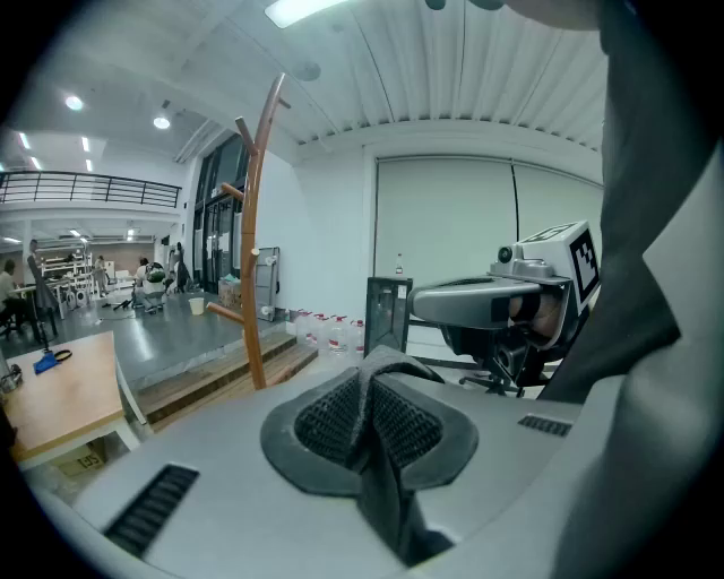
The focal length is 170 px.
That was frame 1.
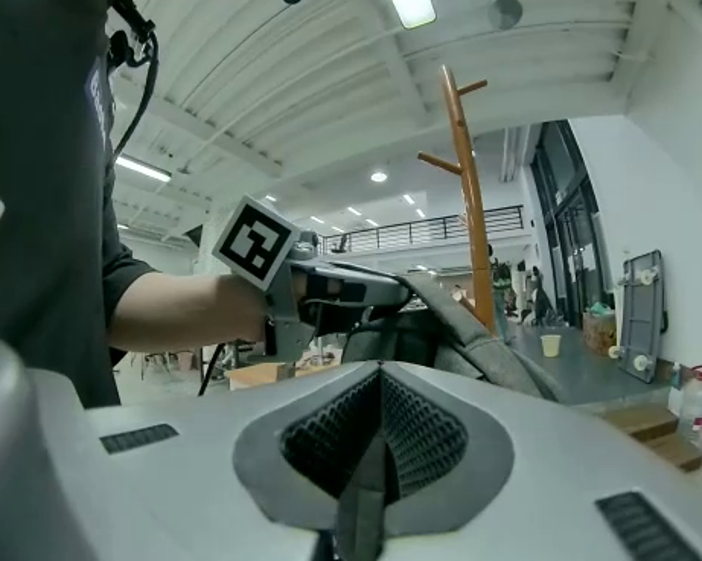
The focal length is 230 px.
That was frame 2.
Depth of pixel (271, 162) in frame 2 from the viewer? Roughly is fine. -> roughly 2.6m
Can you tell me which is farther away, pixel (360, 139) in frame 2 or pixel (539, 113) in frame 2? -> pixel (360, 139) in frame 2
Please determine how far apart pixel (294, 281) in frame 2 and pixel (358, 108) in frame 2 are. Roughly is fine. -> roughly 2.3m
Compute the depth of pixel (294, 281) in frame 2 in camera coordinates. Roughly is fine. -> roughly 0.2m
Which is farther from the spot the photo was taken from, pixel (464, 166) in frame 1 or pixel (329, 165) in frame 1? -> pixel (329, 165) in frame 1
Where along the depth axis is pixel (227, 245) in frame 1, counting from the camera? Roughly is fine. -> roughly 3.3m
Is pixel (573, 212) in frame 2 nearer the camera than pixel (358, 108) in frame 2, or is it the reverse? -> pixel (358, 108) in frame 2
